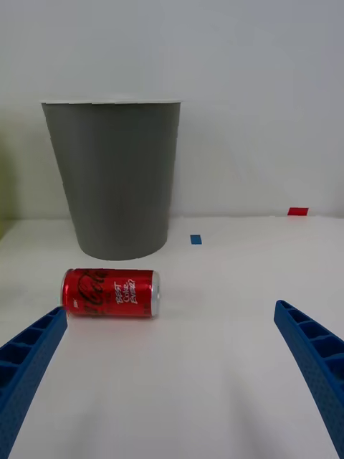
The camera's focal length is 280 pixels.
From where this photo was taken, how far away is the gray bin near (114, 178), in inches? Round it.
about 15 in
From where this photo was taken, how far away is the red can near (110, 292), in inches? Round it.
about 12 in
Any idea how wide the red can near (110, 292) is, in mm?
about 54 mm
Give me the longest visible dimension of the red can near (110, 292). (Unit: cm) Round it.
about 11 cm
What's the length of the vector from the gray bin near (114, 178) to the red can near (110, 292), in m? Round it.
about 0.16 m
